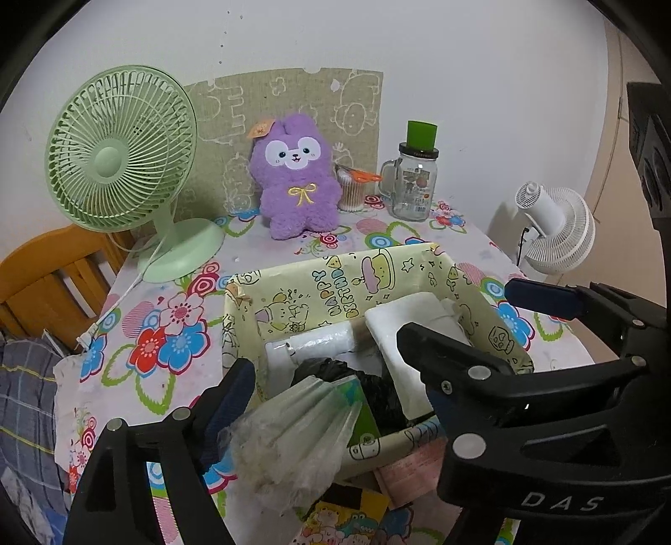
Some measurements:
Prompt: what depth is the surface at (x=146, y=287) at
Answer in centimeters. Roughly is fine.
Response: Around 33 centimetres.

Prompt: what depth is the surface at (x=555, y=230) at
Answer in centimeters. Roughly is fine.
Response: Around 52 centimetres.

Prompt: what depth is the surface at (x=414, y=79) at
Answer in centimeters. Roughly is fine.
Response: Around 38 centimetres.

